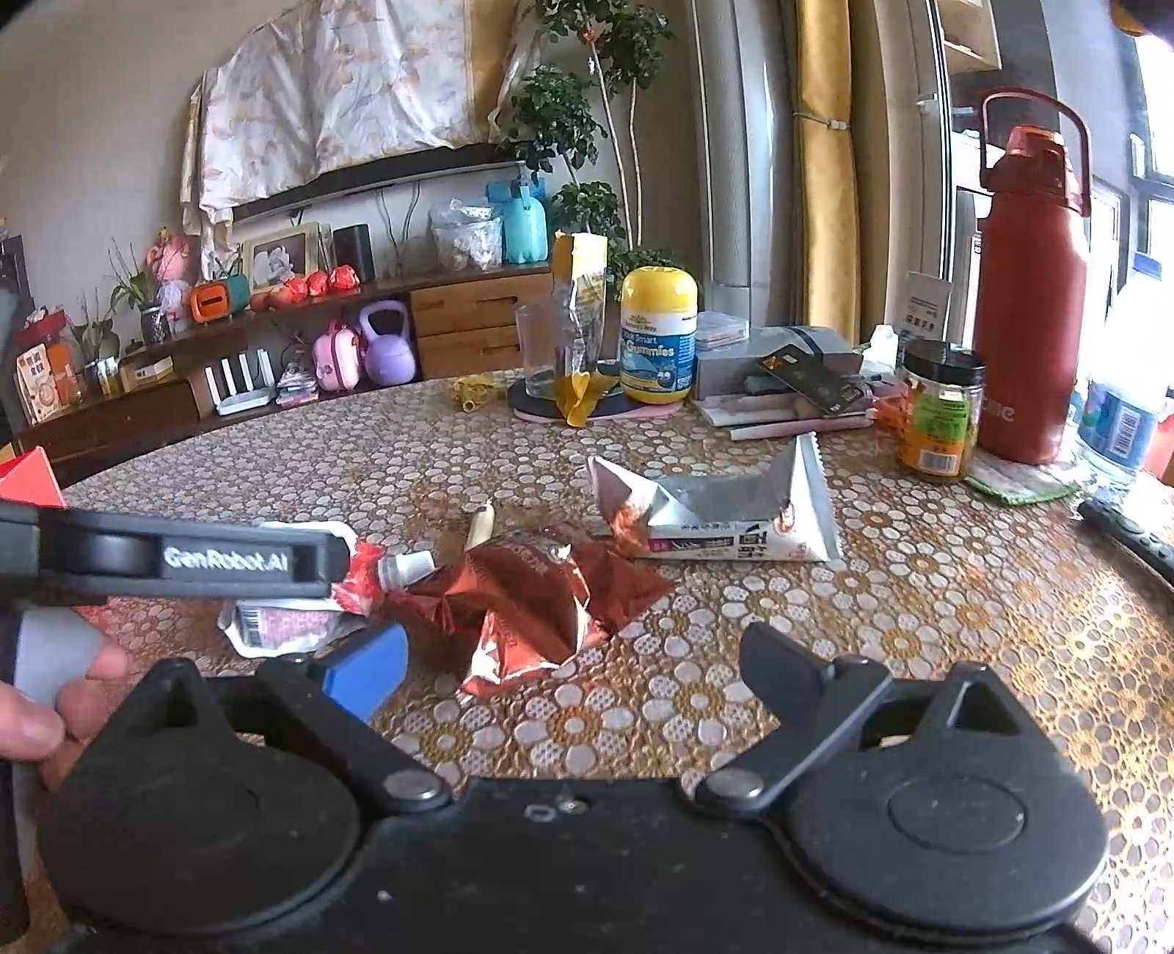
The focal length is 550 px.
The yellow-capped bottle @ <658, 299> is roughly 5.7 centimetres across.
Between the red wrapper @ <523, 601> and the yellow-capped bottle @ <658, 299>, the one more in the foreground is the red wrapper.
